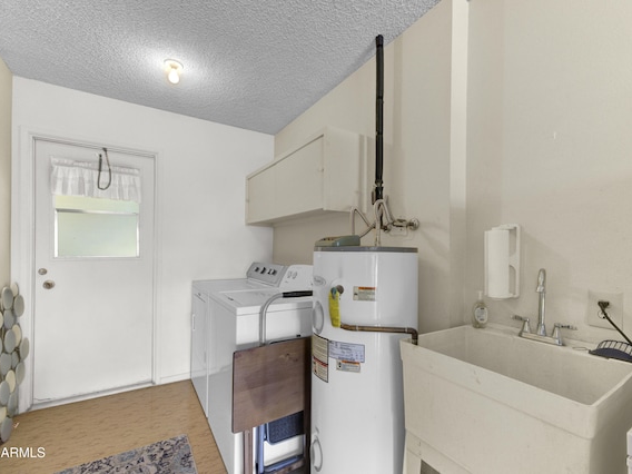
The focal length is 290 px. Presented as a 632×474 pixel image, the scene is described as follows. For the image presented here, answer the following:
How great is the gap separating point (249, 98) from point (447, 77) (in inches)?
62.5

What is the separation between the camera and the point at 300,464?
1.64 metres

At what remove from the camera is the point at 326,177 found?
178cm

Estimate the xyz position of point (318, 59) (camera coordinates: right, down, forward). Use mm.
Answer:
(21, -1149, 1886)

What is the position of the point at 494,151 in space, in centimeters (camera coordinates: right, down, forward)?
(84, -40, 134)

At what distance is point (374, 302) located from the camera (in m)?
1.22

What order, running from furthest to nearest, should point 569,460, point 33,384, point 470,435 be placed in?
point 33,384
point 470,435
point 569,460

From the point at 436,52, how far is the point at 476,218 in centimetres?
86

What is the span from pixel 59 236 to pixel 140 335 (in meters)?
1.02

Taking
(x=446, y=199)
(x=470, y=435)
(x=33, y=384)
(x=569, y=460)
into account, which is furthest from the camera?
(x=33, y=384)

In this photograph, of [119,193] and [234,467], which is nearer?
[234,467]

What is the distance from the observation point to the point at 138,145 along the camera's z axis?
2559 millimetres

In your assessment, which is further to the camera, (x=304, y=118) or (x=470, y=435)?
(x=304, y=118)

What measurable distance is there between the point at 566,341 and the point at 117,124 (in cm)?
326

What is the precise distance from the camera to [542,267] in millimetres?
1172

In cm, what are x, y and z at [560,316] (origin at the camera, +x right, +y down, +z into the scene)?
(95, 31, 111)

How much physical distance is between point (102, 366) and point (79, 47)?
234 cm

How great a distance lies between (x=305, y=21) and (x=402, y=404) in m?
1.96

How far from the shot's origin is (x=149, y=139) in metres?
2.60

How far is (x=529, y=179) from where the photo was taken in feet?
3.99

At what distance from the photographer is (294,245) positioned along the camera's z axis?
2.72m

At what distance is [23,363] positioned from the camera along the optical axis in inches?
82.6

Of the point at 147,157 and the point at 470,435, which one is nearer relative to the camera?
the point at 470,435
